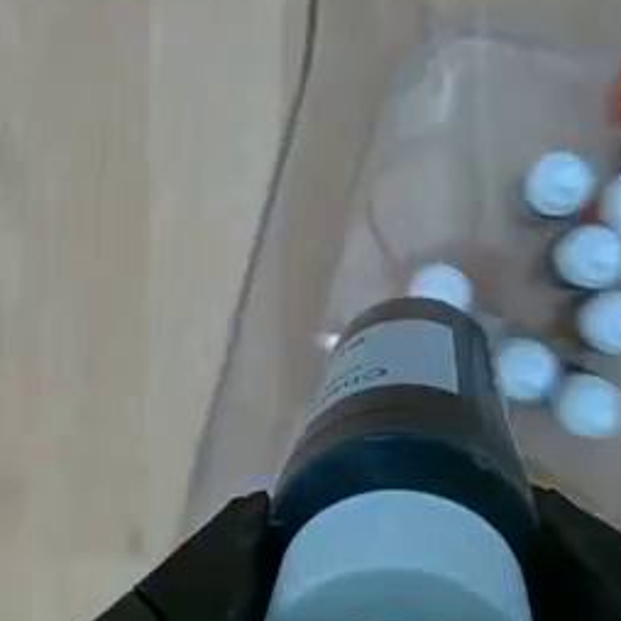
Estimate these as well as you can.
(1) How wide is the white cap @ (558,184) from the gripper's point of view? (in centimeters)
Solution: I'd say 1.8 cm.
